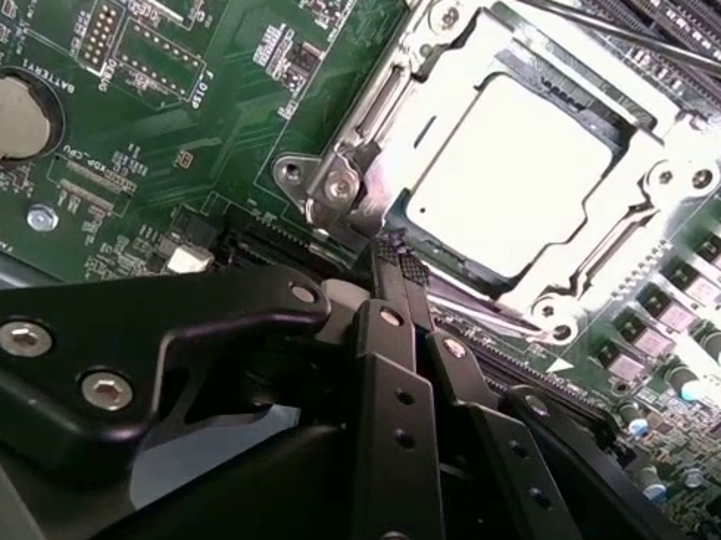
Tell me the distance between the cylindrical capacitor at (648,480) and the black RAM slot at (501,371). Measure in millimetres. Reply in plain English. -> Looks like 71 millimeters.
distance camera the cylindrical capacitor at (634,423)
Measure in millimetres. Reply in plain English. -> Maybe 185 millimeters.
